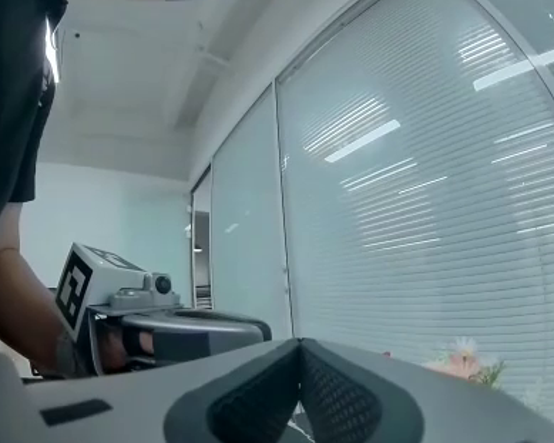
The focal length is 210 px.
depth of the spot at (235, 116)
I'd say 176.7 centimeters.

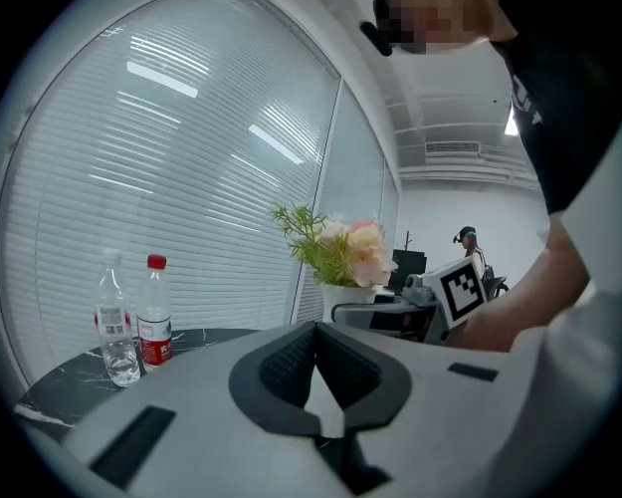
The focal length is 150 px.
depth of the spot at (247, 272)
I'd say 52.4 centimeters.

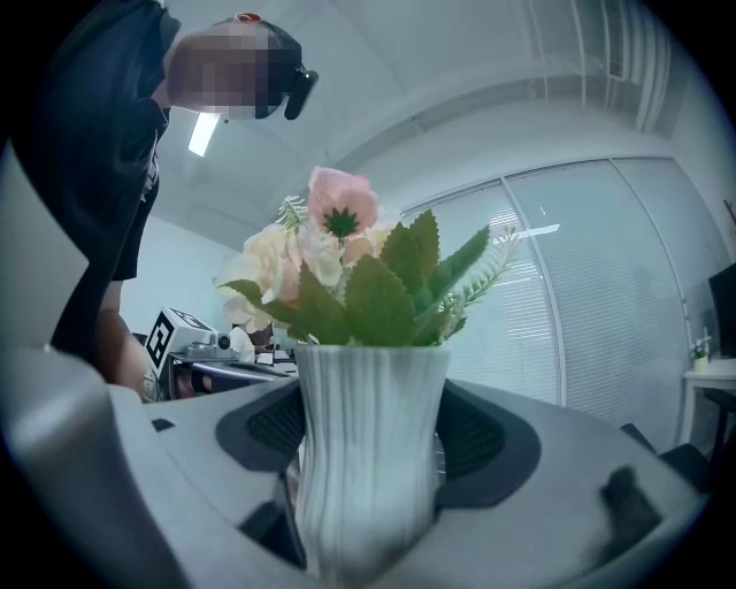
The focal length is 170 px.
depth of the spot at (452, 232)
I'd say 120.3 centimeters.

